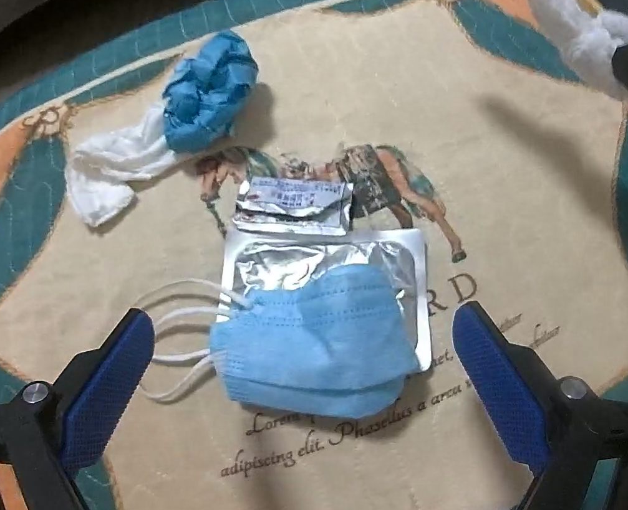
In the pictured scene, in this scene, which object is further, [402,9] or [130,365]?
[402,9]

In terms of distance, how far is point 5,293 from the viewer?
0.595ft

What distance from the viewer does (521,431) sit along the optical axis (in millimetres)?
71

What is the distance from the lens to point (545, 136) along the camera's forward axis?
7.55 inches

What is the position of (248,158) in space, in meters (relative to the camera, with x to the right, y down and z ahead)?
(-0.036, -0.053, 0.205)

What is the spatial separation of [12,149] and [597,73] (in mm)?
359

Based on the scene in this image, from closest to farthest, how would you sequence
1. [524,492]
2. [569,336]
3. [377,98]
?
[524,492] < [569,336] < [377,98]

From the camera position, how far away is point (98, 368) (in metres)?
0.081

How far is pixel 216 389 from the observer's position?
0.537 feet

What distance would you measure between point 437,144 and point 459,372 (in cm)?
12.1

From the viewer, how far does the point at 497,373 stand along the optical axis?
87 mm

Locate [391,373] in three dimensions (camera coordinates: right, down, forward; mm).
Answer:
(28, 43, 131)

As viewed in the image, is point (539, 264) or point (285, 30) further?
point (285, 30)

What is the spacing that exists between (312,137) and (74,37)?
30.33 inches

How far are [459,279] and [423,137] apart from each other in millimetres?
83

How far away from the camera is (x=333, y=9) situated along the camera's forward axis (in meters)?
0.235

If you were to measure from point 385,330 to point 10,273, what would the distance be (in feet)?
0.724

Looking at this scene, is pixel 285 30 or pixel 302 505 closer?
pixel 302 505

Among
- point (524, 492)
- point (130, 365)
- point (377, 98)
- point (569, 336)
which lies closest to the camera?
point (130, 365)

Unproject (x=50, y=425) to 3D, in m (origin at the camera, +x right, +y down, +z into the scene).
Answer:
(-0.054, 0.038, 0.061)

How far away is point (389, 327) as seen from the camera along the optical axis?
133mm

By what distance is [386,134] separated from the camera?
0.204 meters

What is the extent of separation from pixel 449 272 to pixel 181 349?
13.1 centimetres
